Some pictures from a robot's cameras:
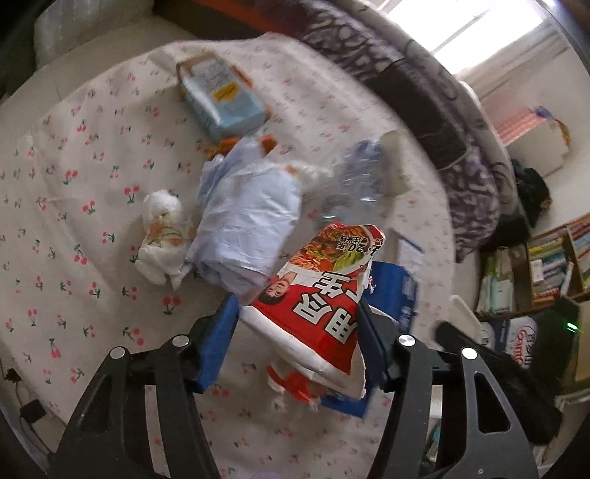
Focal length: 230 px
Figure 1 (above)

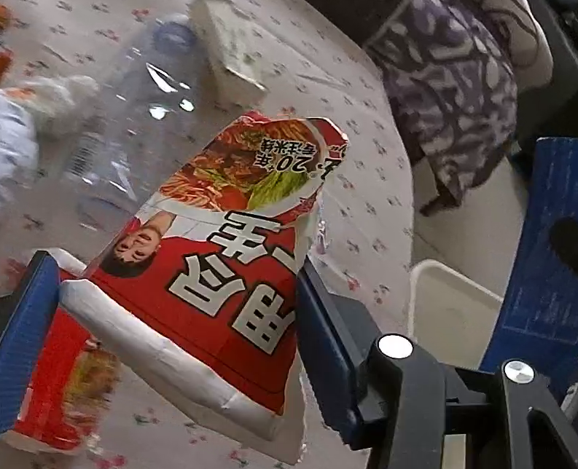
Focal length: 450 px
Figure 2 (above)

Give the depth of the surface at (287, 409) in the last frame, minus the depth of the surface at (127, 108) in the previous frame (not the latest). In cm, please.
-6.2
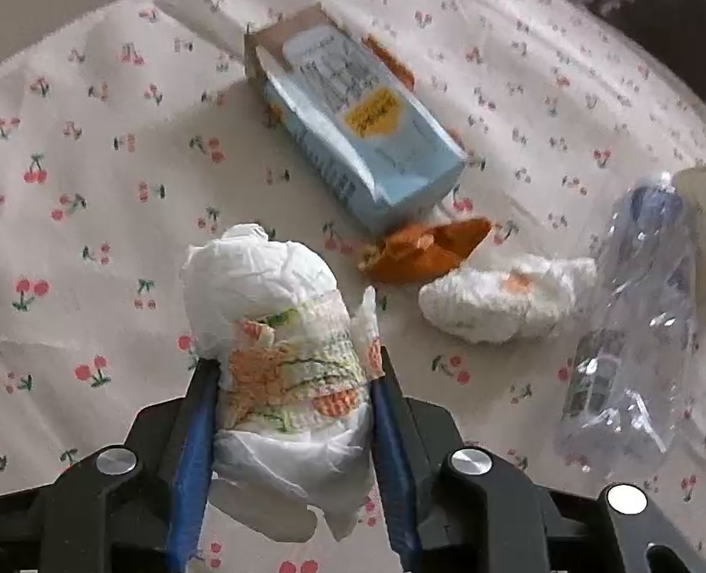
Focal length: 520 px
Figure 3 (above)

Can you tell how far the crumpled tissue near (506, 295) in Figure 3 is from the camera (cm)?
22.1
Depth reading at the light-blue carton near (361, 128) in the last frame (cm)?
24.1
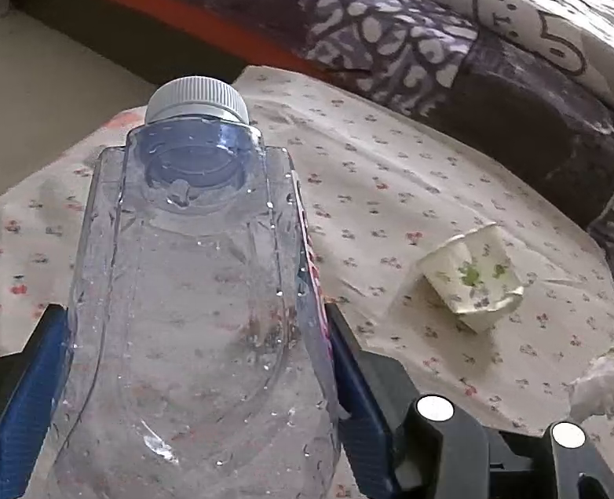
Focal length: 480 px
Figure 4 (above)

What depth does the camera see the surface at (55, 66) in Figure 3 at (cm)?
24.2
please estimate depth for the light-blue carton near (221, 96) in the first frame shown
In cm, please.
18.8
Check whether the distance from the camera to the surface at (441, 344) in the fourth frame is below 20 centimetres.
nope
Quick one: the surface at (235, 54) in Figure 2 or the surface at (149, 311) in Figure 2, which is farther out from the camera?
surface at (235, 54) in Figure 2
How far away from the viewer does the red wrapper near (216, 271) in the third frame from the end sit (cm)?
11.0
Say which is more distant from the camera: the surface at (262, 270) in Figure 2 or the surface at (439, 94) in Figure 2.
surface at (439, 94) in Figure 2
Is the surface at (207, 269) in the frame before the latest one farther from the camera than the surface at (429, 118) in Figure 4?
nope
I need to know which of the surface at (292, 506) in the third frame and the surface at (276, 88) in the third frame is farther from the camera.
surface at (276, 88) in the third frame
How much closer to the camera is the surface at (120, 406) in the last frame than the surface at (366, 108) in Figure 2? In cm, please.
36.9
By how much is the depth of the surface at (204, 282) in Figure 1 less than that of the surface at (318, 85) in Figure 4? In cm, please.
43.1
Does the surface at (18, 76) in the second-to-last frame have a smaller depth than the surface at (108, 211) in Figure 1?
nope
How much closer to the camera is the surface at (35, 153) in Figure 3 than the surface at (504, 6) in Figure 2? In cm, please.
38.1
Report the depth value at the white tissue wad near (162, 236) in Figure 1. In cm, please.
13.6
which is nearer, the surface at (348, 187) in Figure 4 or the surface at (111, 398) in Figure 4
surface at (111, 398) in Figure 4
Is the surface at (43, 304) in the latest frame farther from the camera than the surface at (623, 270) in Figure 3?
yep
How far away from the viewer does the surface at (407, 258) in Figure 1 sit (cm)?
25.5
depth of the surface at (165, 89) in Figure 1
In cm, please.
19.0
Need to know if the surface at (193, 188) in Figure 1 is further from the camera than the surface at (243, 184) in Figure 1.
yep
